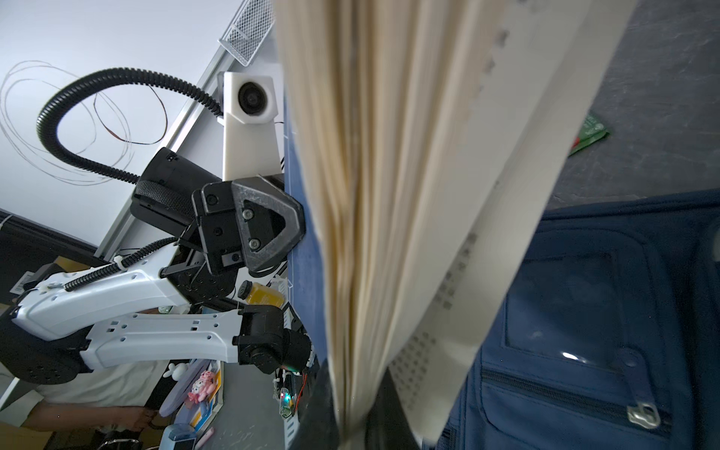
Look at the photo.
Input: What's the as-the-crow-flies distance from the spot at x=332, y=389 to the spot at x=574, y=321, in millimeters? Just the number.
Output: 227
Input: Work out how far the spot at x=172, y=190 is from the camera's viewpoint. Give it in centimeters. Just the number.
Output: 23.5
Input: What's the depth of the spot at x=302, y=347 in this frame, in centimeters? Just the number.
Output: 46.0
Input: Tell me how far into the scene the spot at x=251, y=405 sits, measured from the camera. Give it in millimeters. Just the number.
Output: 550
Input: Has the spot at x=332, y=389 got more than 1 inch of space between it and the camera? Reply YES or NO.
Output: YES
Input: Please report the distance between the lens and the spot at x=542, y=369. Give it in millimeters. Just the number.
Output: 204
